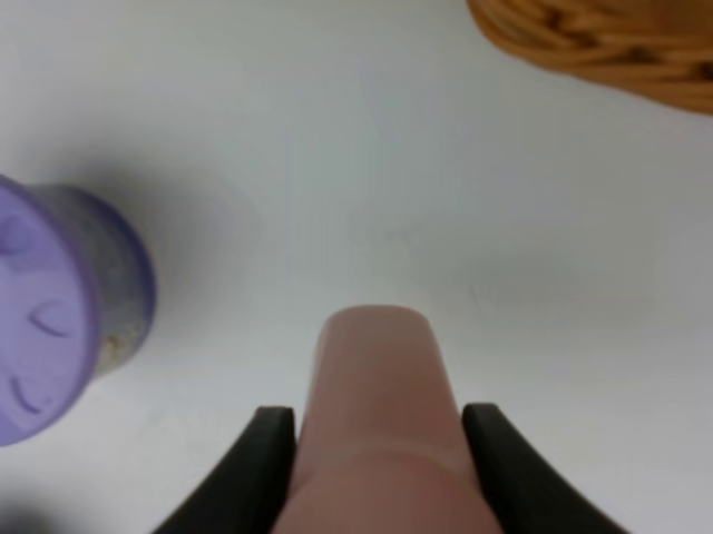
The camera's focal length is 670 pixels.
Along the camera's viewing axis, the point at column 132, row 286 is 20.8 centimeters out.
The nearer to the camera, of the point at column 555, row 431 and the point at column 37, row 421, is the point at column 37, row 421.
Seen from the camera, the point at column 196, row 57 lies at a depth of 21.0 centimeters.
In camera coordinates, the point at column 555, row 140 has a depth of 21.1 centimeters.
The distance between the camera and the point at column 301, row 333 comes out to 22.5 centimeters.
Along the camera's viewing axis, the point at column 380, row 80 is 21.0 centimeters out.
